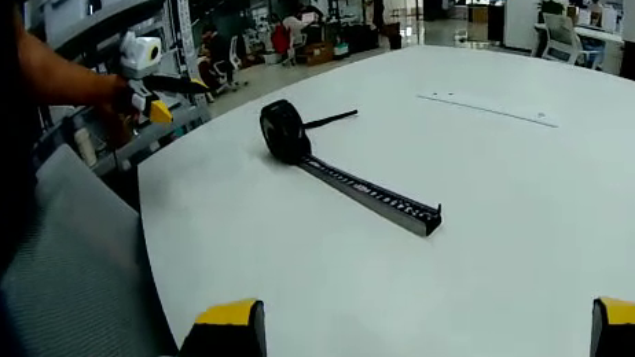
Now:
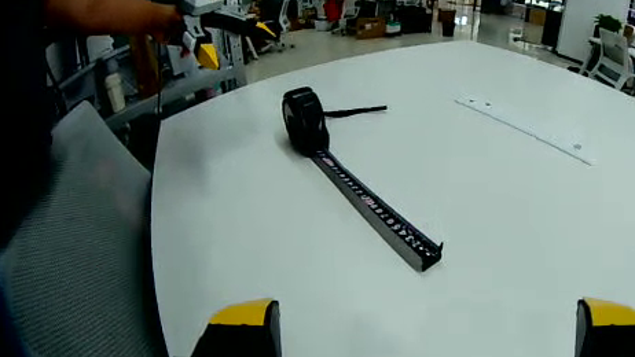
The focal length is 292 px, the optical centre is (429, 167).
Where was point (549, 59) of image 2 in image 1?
[499, 51]
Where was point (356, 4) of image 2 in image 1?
[303, 32]
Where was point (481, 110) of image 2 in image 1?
[446, 100]
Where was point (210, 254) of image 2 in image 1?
[215, 268]
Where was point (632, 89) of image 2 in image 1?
[585, 65]
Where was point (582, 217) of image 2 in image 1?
[561, 169]
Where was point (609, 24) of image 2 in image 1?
[552, 7]
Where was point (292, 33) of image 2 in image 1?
[243, 71]
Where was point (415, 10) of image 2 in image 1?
[360, 28]
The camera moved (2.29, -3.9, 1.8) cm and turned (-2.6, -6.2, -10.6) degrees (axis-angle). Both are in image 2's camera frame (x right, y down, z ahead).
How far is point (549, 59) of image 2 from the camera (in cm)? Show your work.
Same point in image 1: (499, 51)
Lens distortion: too large to triangulate
Depth ~ 435.9 cm
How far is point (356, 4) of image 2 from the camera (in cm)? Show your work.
Same point in image 1: (303, 32)
Lens distortion: too large to triangulate
Depth ~ 434.1 cm
